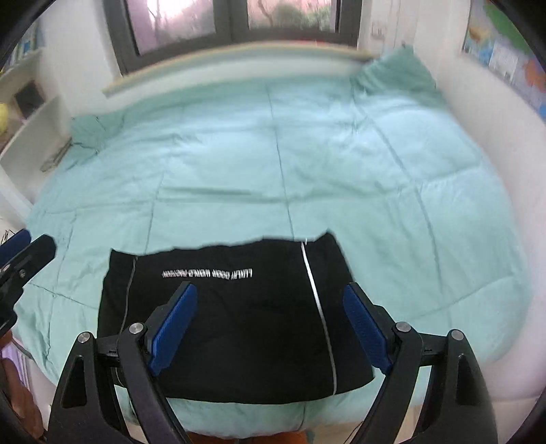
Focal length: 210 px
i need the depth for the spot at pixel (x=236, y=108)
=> 74.5 cm.
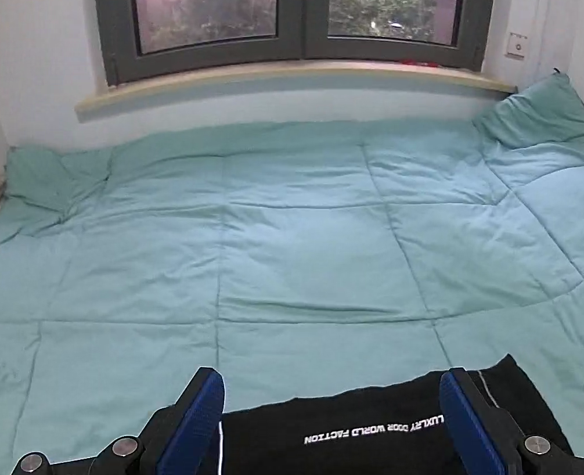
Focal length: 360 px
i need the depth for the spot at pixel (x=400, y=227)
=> 76.8 cm.
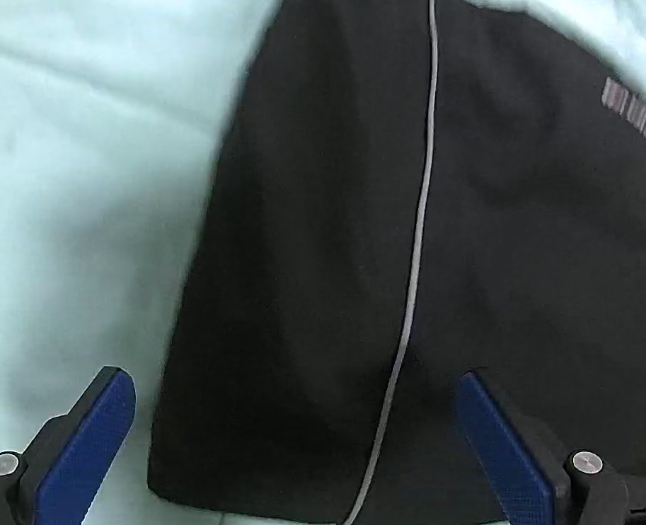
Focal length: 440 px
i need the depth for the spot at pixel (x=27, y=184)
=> 17.5 cm.
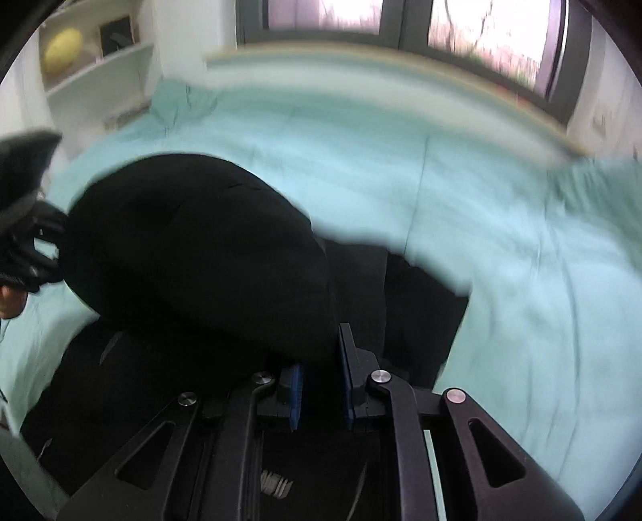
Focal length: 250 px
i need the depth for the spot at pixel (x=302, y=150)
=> 50.8 cm.
